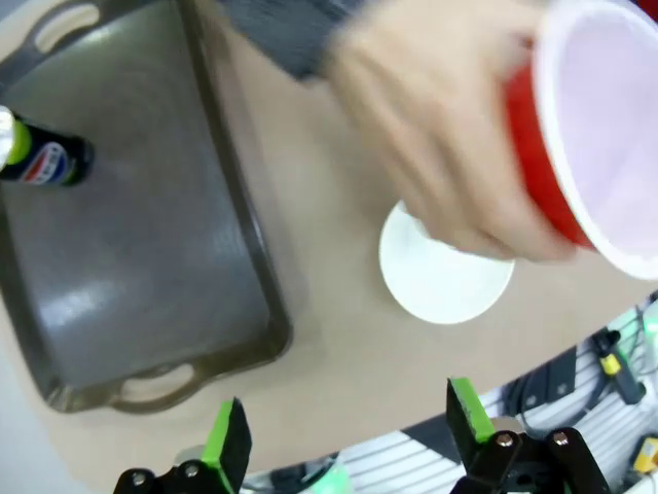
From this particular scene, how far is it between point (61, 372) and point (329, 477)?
0.39 metres

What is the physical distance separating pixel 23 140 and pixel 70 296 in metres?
0.15

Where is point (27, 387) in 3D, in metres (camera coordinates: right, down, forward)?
(-0.316, 0.142, 0.294)

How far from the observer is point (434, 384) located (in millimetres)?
356

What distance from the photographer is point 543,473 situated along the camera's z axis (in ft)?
0.25

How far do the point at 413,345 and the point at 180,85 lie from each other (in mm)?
319

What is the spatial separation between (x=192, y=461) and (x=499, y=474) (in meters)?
0.08

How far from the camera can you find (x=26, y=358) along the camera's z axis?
0.28m

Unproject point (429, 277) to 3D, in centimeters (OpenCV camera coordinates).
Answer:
(9.3, 1.9, 31.1)

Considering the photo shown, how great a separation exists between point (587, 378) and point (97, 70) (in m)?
0.82

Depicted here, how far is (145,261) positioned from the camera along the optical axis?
0.963ft

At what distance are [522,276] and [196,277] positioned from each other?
0.32 metres

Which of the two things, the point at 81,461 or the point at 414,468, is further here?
the point at 414,468

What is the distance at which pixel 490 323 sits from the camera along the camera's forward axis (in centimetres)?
35.8

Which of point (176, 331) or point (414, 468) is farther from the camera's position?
point (414, 468)

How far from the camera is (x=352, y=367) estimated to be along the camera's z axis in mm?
337

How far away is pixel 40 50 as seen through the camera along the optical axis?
0.26 m

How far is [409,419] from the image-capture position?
358 millimetres

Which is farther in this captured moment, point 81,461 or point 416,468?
point 416,468

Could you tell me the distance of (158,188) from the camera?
290mm

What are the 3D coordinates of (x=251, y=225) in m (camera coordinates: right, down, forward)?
(-0.057, -0.024, 0.299)
